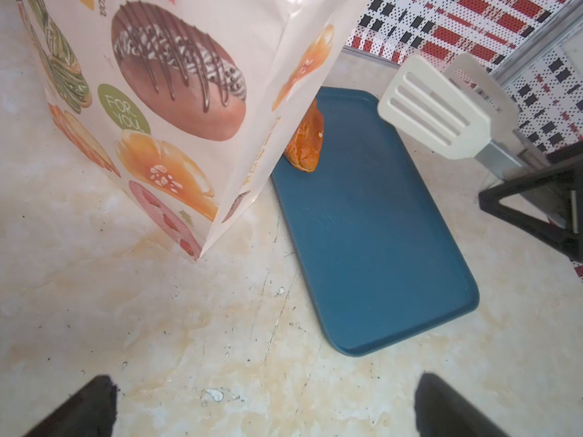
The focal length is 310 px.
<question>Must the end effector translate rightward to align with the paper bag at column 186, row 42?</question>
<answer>no</answer>
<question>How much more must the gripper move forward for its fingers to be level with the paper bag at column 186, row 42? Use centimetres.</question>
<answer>9.2 cm ahead.</answer>
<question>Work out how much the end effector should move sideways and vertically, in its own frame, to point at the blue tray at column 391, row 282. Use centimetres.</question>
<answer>Move the gripper 16.8 cm right and 16.6 cm down.</answer>
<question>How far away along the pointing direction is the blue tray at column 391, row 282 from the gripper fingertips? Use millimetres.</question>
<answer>262 mm more.</answer>
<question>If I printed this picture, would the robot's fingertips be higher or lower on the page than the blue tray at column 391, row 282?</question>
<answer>The robot's fingertips are lower in the picture.</answer>
